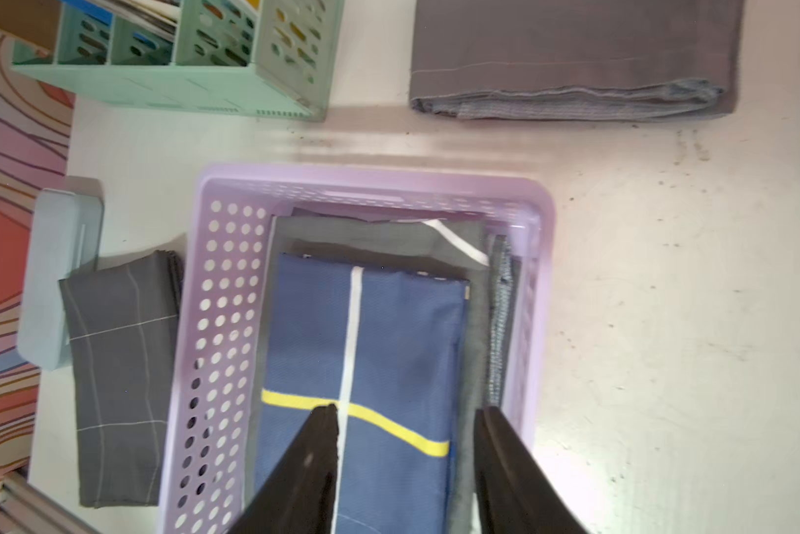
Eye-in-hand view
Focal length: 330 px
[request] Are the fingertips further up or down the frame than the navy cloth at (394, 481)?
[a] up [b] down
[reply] a
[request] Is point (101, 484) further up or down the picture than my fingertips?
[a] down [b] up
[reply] a
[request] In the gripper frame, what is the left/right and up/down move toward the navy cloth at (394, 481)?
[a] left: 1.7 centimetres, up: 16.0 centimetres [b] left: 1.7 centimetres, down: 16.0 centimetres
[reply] b
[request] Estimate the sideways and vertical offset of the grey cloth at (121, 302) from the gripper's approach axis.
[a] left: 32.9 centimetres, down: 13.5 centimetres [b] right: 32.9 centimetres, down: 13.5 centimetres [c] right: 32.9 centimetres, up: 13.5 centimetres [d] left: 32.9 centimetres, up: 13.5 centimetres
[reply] a
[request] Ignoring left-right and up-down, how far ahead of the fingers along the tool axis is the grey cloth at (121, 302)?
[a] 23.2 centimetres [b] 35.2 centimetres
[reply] a
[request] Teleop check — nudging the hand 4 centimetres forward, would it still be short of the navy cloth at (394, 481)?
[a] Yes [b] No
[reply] a
